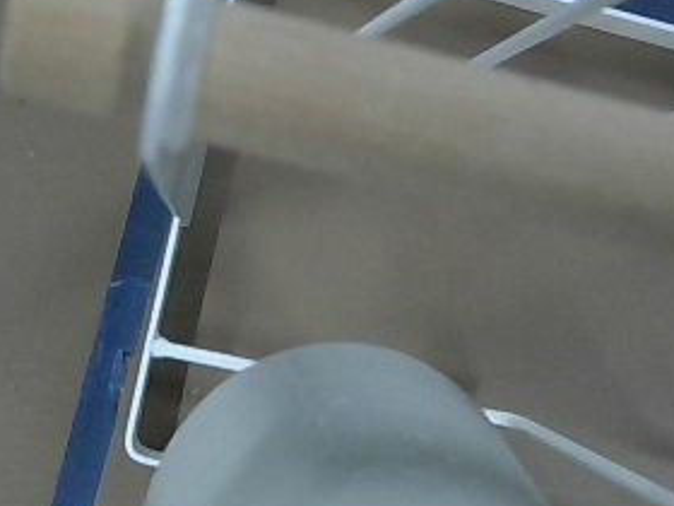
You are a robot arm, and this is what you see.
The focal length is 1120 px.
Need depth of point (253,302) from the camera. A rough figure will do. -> 11 inches or so.
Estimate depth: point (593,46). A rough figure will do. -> Maybe 11 inches.
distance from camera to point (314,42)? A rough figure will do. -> Depth: 4 inches.
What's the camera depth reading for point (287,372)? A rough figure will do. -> I'd estimate 7 inches.
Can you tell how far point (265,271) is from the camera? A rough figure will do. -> 11 inches from the camera.
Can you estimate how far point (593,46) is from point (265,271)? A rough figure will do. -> Somewhere around 4 inches.
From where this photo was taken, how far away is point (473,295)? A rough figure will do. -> That's 11 inches.
